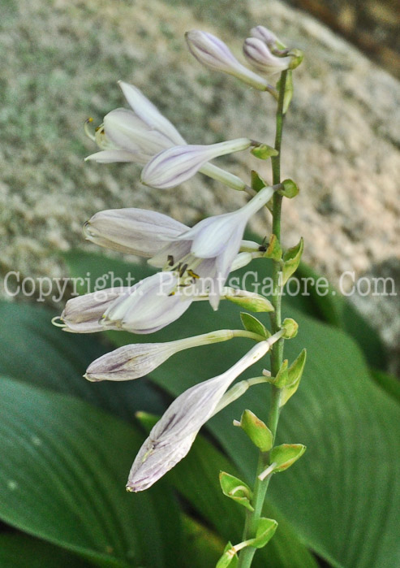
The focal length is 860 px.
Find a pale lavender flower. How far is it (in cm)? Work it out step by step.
Pixel: (183, 424)
Edges: (126, 487), (261, 341)
Apparent span = √((261 − 126)² + (487 − 341)²) = 199 px
Physical span ≈ 4.8 cm
Depth = focal length × physical span ÷ apparent span = 860 × 4.8 ÷ 199 = 20.7 cm
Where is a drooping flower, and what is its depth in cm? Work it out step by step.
Pixel: (142, 231)
Edges: (83, 225), (259, 248)
Apparent span = √((259 − 83)² + (248 − 225)²) = 177 px
Physical span ≈ 4.4 cm
Depth = focal length × physical span ÷ apparent span = 860 × 4.4 ÷ 177 = 21.4 cm
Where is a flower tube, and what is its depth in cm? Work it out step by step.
Pixel: (144, 136)
Edges: (90, 119), (244, 184)
Apparent span = √((244 − 90)² + (184 − 119)²) = 167 px
Physical span ≈ 4.4 cm
Depth = focal length × physical span ÷ apparent span = 860 × 4.4 ÷ 167 = 22.7 cm
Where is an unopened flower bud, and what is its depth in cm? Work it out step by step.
Pixel: (221, 58)
Edges: (186, 33), (267, 89)
Apparent span = √((267 − 186)² + (89 − 33)²) = 98 px
Physical span ≈ 2.7 cm
Depth = focal length × physical span ÷ apparent span = 860 × 2.7 ÷ 98 = 23.7 cm
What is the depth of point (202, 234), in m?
0.20
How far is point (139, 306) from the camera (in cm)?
19.9
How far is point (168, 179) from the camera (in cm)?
20.9
